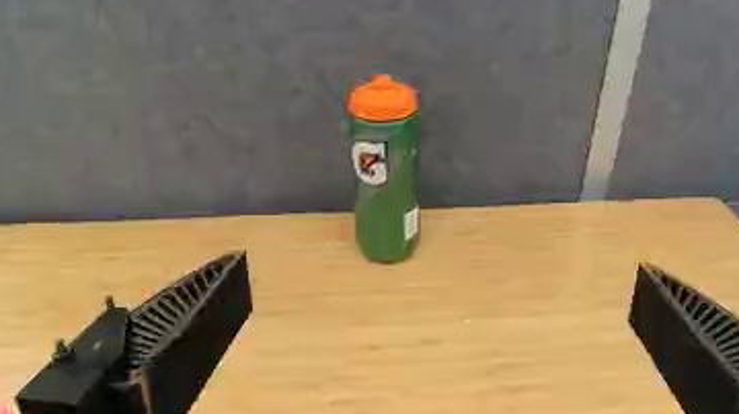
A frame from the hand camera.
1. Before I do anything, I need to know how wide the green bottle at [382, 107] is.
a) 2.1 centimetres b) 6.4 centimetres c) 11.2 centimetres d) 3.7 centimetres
b)
